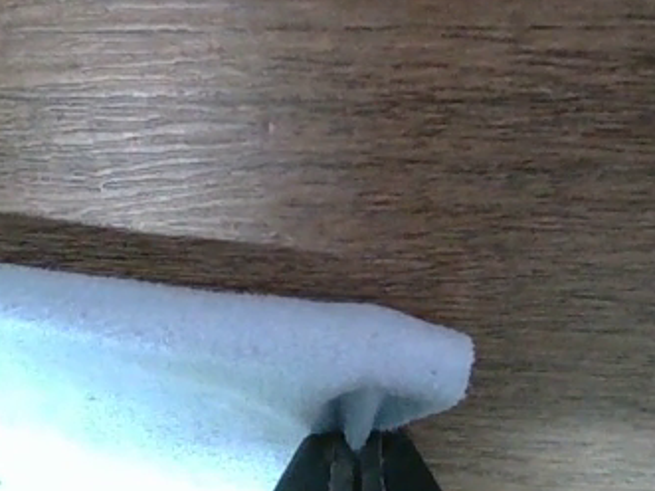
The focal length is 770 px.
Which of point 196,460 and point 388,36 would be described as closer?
point 388,36

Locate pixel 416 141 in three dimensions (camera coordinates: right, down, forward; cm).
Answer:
(0.9, -1.0, 7.5)

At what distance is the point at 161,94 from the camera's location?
77mm

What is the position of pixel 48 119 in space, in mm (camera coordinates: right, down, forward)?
(-29, -13, 80)

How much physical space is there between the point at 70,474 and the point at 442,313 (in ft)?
0.178

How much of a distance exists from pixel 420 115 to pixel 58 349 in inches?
1.94

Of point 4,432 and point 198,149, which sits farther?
point 4,432

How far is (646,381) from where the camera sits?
0.085m

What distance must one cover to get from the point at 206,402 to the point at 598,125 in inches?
2.10

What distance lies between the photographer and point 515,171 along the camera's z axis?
75 millimetres

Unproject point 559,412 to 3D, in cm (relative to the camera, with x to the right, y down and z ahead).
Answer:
(2.7, 1.9, 8.9)

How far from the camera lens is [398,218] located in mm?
80

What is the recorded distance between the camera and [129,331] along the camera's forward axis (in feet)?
0.283

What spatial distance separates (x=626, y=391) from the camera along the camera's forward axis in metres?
0.086

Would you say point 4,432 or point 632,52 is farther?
point 4,432

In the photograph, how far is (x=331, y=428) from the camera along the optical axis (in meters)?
0.090

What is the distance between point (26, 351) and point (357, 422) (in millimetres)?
39

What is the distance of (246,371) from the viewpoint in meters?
0.086

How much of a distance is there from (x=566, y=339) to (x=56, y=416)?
6.2cm

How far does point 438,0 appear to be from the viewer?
0.068m
